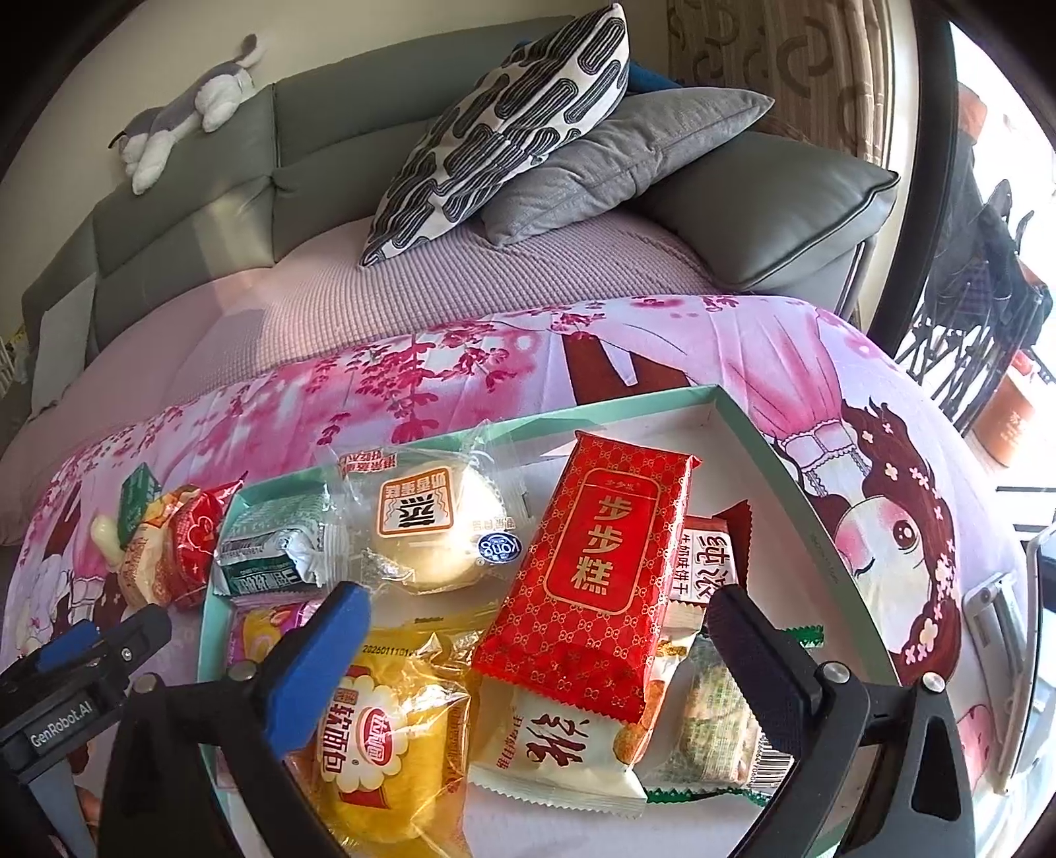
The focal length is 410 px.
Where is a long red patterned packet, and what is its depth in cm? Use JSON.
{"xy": [573, 635], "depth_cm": 12.8}
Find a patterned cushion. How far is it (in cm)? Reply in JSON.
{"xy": [515, 141], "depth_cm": 32.3}
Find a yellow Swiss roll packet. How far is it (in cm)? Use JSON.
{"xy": [394, 728], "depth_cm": 10.4}
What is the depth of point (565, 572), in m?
0.14
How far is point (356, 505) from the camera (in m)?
0.15
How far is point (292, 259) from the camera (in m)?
0.55
